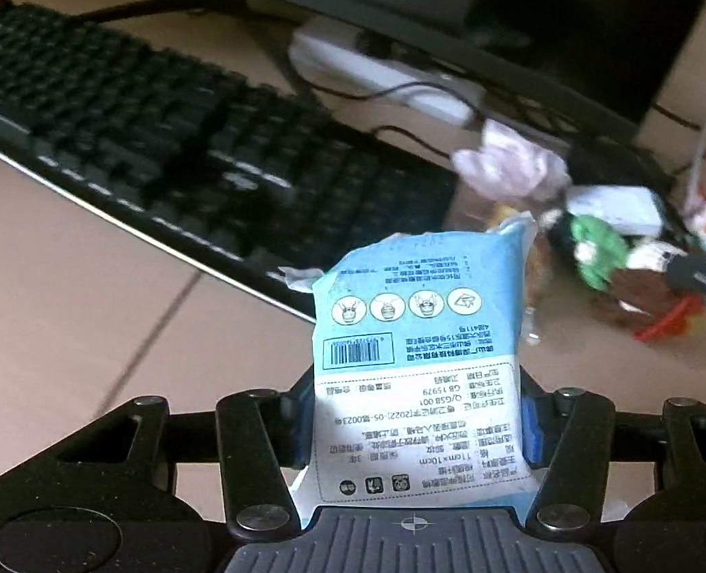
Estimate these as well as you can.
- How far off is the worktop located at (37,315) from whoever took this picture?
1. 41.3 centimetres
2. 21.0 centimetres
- 2
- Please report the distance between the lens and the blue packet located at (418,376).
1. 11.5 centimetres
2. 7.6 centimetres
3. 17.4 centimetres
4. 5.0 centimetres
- 1
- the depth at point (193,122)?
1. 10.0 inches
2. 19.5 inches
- 1
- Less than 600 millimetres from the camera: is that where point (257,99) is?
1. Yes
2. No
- 1
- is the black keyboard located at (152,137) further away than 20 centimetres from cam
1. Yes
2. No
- 1
